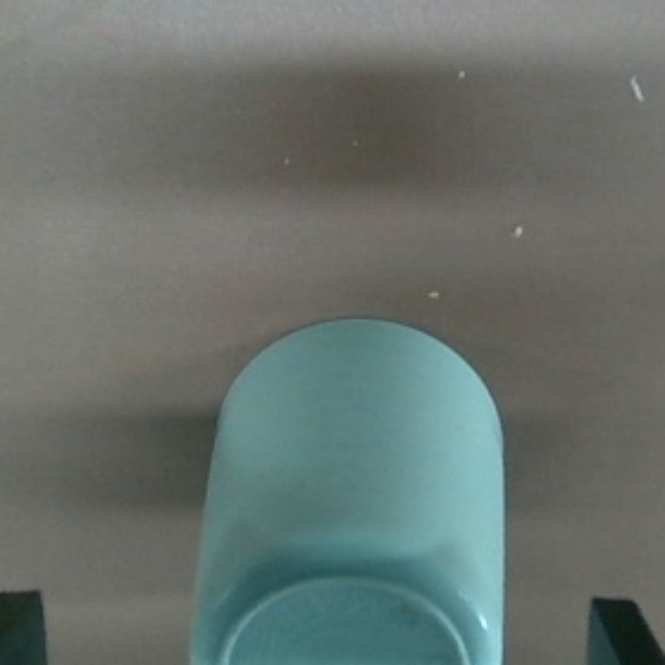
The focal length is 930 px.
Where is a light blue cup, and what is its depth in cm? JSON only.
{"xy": [346, 639], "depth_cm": 15.5}
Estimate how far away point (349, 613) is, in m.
0.154
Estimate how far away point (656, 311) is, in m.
0.229
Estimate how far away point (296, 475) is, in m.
0.177
